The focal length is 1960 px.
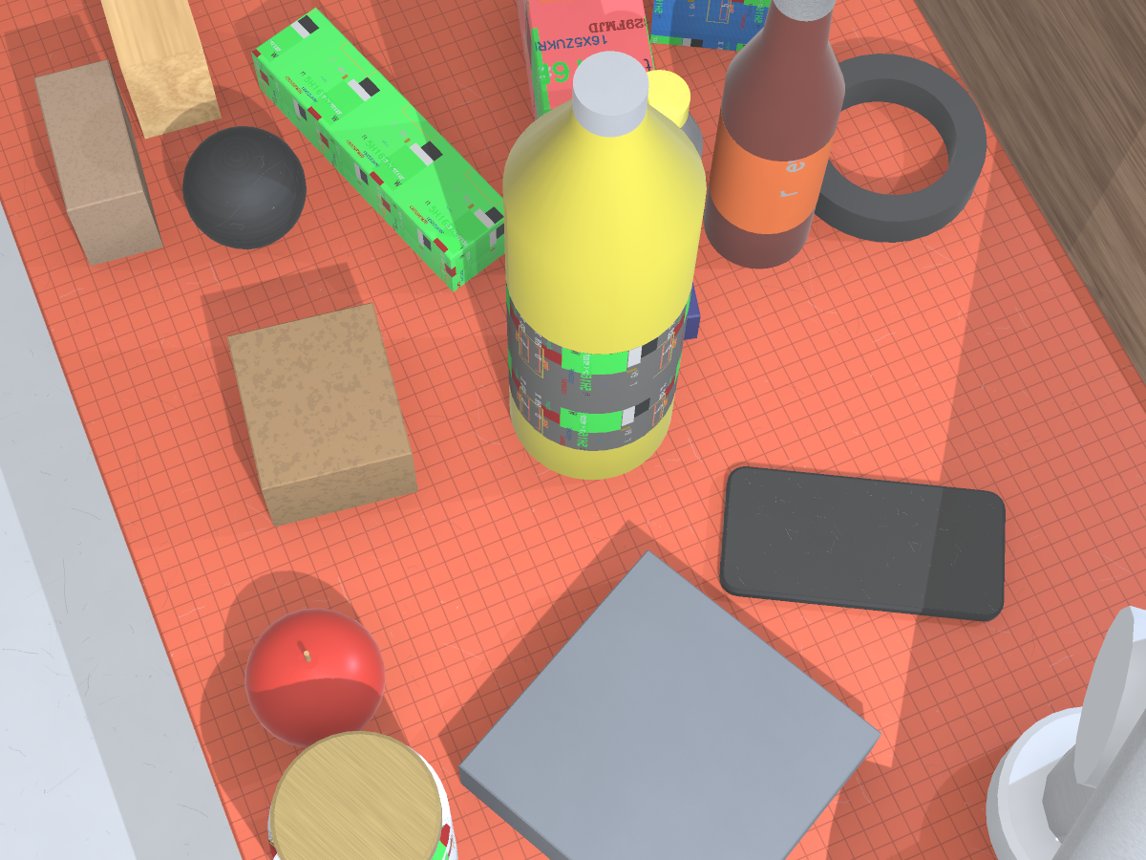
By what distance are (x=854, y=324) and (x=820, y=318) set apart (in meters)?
0.019

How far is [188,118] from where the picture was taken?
111.5cm

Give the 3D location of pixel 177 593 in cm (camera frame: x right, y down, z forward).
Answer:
(-20.4, 8.5, 101.3)

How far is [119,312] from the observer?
1076 millimetres

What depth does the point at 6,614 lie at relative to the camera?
72.25 inches

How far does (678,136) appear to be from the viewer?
83.2 cm

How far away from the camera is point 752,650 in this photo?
96.5cm

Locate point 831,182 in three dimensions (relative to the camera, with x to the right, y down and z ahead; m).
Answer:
(0.143, -0.137, 1.088)

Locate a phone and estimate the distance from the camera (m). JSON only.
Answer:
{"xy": [863, 544], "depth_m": 1.021}

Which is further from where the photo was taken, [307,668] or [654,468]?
[654,468]

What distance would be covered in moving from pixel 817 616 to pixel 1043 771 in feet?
0.454

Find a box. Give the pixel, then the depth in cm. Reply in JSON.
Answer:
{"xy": [323, 414], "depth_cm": 99.5}

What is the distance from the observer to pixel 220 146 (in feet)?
3.424

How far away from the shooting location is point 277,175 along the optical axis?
1044mm

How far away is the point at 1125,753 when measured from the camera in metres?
0.712

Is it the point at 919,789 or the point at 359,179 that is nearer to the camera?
the point at 919,789

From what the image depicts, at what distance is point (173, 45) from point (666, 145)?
36.7 centimetres

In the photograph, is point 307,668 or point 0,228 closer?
point 307,668

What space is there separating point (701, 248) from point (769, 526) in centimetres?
17.1
